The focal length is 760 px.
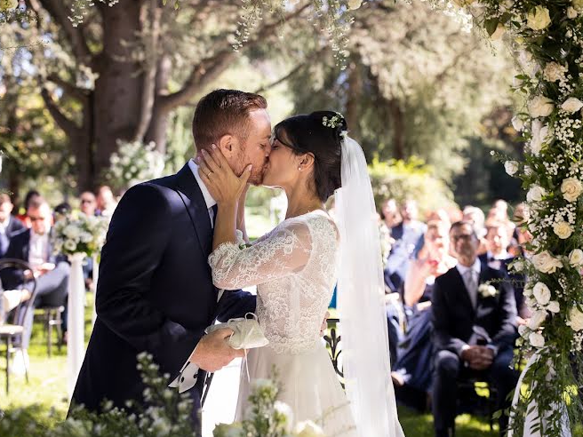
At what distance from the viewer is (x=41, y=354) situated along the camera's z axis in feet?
32.6

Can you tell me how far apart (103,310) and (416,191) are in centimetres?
1699

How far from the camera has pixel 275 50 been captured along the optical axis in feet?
51.1

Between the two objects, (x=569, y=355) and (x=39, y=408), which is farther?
(x=39, y=408)

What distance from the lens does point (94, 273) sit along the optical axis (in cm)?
818

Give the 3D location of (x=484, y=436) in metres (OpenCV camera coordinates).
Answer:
(1.70, 1.92, 6.82)

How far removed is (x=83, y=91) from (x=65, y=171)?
1409 centimetres

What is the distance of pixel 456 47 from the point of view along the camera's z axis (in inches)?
623

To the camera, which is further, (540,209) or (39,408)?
(39,408)

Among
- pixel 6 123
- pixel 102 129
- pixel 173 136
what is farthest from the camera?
pixel 173 136

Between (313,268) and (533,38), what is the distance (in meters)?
1.77

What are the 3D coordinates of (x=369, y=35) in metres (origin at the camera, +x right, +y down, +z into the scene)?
(1.46, -3.44, 14.35)

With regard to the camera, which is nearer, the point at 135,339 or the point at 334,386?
the point at 135,339

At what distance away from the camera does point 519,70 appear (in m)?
4.44

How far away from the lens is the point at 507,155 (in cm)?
437

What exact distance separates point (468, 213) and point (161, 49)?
5694 mm

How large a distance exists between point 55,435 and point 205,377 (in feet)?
5.99

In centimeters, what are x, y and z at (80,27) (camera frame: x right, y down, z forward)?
(-385, -347, 1368)

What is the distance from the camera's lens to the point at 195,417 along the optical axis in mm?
3378

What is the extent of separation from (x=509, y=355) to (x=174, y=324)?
3.91 metres

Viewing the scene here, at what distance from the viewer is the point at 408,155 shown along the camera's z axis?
86.8ft

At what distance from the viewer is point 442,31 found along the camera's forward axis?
15025mm

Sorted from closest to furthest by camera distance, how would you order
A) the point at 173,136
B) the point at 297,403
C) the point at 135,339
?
the point at 135,339 < the point at 297,403 < the point at 173,136
